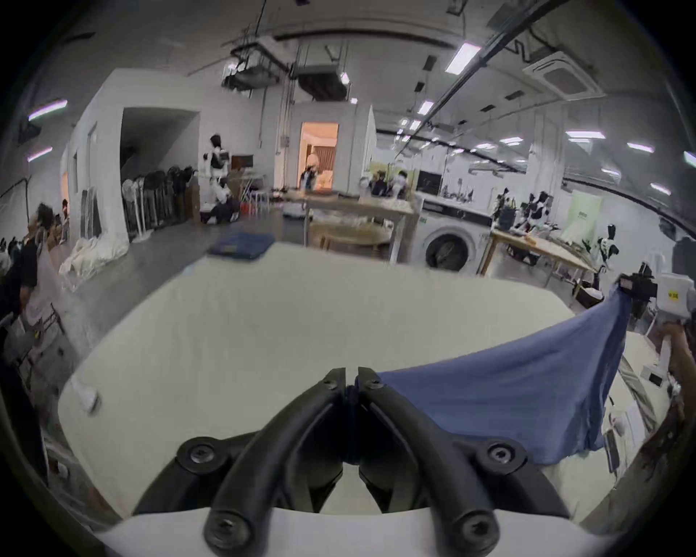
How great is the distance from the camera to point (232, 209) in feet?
10.250

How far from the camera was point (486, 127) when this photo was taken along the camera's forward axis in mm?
5494

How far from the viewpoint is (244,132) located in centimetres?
421.6

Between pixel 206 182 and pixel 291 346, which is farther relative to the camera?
pixel 206 182

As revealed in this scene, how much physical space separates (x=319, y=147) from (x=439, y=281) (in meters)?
6.292

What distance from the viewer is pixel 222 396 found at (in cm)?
31.9

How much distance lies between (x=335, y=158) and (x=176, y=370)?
6452 millimetres

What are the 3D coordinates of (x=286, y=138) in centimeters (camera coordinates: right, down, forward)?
(-187.1, -423.4, 513.2)

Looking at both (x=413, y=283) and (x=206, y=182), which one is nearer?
(x=413, y=283)

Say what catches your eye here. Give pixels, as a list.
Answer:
- blue cloth (507, 395)

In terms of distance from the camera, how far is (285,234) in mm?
2903

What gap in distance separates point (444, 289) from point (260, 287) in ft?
2.344

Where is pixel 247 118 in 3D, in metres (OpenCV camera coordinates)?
(-2.762, -4.414, 4.087)

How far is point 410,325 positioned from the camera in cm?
59.5

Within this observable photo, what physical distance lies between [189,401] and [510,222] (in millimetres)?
2588

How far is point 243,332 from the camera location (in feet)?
1.563

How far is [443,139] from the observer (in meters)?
6.271
